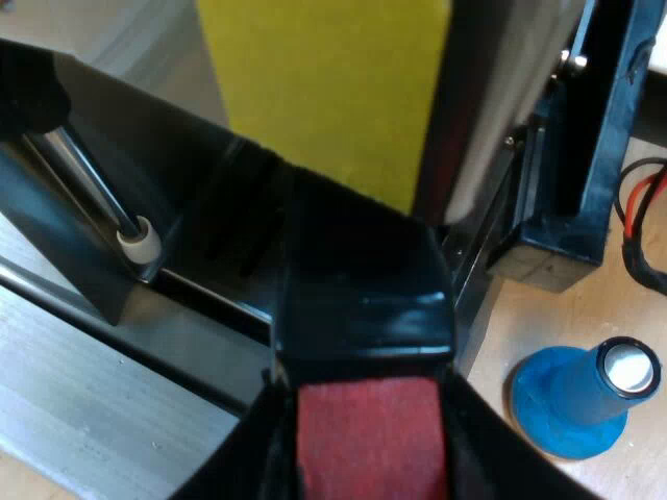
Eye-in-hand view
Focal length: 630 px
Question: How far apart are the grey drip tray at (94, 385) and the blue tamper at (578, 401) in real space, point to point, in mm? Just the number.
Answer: 189

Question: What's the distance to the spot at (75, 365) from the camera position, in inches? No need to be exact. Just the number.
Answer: 10

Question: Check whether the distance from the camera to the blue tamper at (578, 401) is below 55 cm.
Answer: yep

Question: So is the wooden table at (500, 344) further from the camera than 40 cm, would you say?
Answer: nope

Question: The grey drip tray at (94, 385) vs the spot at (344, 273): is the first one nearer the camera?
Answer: nope

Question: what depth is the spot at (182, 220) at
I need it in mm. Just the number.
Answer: 264

